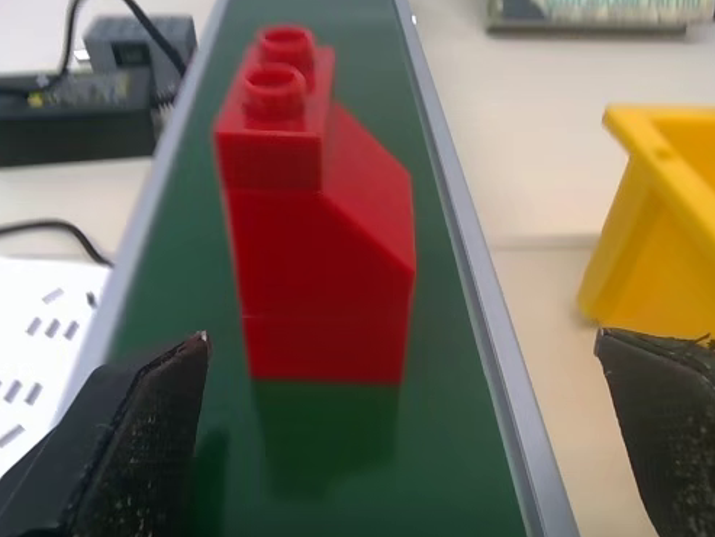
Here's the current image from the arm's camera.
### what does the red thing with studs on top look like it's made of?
it looks like it's made of shiny plastic.

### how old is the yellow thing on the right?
can't tell from the photo

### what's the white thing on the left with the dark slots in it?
looks like a power strip

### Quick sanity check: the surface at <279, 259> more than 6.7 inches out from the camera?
Nope.

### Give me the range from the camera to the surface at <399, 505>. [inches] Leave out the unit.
3.8

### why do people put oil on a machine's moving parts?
it cuts down friction so the parts move smoothly and wear out more slowly.

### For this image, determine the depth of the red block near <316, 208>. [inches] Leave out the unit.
3.6

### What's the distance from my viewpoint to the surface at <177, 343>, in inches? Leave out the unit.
3.7

